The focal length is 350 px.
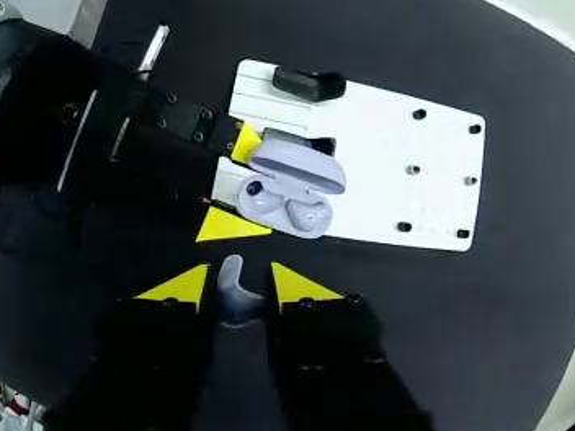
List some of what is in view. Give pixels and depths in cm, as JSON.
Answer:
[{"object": "open case", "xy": [294, 190], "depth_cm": 16.7}]

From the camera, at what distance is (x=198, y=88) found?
0.317 meters

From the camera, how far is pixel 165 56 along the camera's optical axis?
310 mm

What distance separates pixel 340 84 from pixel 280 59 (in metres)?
0.073

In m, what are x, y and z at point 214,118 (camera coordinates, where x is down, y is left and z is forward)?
(-0.048, 0.036, 0.165)

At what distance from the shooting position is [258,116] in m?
0.322

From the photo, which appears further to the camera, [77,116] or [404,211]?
[404,211]

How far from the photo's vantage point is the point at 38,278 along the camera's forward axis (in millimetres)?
309

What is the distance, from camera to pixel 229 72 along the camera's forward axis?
1.049 feet

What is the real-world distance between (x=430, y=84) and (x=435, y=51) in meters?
0.044

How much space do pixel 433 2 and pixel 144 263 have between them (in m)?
0.451

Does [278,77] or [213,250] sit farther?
[213,250]

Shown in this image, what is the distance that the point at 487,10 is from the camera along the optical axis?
35.4 centimetres

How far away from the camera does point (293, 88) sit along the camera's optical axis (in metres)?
0.303

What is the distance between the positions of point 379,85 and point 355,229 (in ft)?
0.500

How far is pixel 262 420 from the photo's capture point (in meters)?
0.354

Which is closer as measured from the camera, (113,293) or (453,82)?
(113,293)

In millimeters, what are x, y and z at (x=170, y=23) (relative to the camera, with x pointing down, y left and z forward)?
(-199, 122, 307)
